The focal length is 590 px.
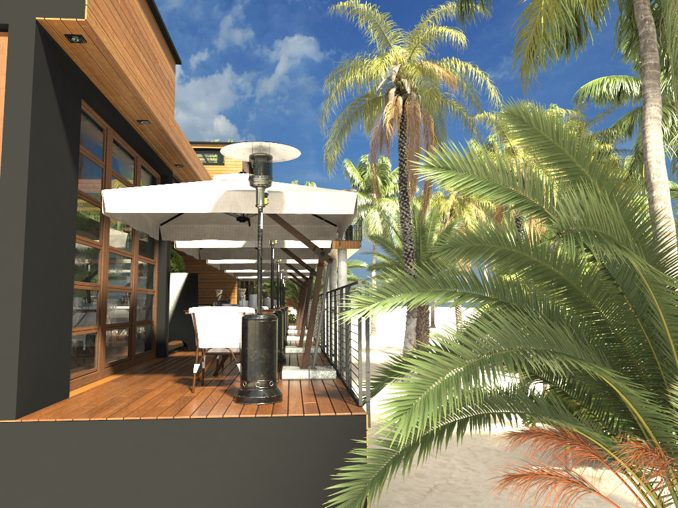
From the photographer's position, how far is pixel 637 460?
3835 millimetres

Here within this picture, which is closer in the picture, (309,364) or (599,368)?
(599,368)

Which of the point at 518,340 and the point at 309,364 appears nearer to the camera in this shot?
the point at 518,340

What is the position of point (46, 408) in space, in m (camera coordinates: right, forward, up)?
(-2.30, 4.62, -1.30)

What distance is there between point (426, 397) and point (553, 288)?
2370 millimetres

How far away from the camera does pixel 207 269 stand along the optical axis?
880 inches

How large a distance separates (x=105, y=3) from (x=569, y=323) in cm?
545

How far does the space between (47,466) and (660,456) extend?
13.8ft

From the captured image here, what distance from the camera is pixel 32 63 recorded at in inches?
174

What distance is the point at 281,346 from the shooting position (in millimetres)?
8172

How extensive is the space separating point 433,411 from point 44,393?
3.28m

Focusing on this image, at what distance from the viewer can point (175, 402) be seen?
4867 mm

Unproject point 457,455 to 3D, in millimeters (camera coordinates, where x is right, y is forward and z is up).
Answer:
(2089, 10377, -3762)

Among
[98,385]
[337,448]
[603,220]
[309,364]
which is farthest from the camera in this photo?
[309,364]

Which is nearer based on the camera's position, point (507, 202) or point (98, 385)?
point (507, 202)

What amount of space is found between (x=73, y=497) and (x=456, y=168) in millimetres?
3553

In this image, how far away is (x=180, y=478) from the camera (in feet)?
13.8

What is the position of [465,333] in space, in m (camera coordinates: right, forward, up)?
(1.39, 6.46, -1.00)

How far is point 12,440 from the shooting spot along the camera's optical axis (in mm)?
4149

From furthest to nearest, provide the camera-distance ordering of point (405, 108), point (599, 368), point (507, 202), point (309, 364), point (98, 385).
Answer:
point (405, 108), point (309, 364), point (98, 385), point (507, 202), point (599, 368)

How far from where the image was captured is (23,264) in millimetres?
4274

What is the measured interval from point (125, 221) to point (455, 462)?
686 centimetres

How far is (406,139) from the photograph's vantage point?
2043 cm
